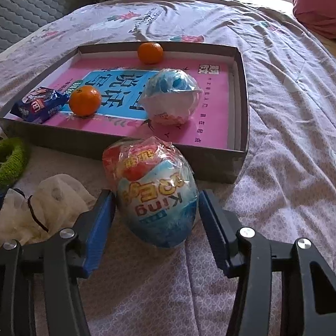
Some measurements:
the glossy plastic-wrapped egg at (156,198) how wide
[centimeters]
4.7 centimetres
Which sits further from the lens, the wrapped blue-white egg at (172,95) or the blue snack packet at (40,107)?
The blue snack packet
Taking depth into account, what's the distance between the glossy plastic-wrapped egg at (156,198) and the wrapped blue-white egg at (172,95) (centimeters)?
8.5 centimetres
